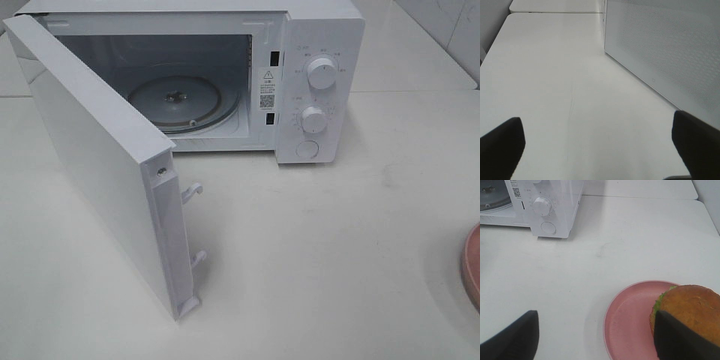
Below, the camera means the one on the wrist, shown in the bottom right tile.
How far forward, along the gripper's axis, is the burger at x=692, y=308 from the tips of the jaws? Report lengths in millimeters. Something like 156 millimeters.
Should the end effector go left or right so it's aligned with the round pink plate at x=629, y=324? Easy: right.
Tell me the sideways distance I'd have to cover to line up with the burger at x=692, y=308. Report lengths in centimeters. Looks like 14.0 centimeters to the right.
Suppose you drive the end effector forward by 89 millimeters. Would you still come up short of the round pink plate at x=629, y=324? yes
